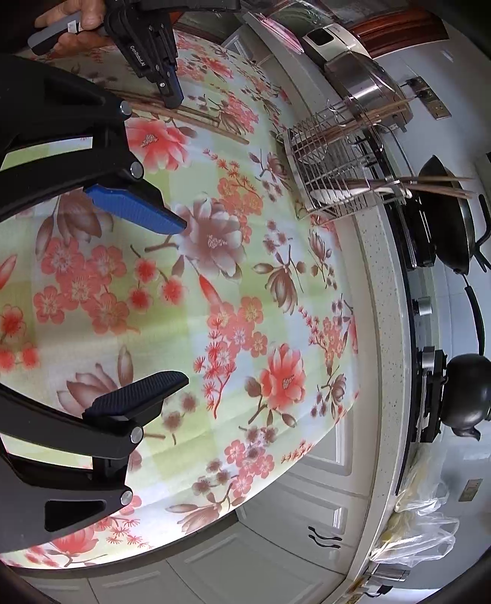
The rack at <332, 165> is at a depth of 26.8 cm.
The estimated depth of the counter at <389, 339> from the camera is 29.3 cm.
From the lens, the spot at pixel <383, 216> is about 29.7 cm away.
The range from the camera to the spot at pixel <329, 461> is 41.9 cm.
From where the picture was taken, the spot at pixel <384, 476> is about 28.6 cm away.
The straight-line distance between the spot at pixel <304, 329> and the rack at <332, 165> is 23.2 cm.
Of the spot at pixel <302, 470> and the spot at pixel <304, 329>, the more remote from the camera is the spot at pixel <302, 470>.
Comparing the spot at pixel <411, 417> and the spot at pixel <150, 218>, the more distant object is the spot at pixel <411, 417>.
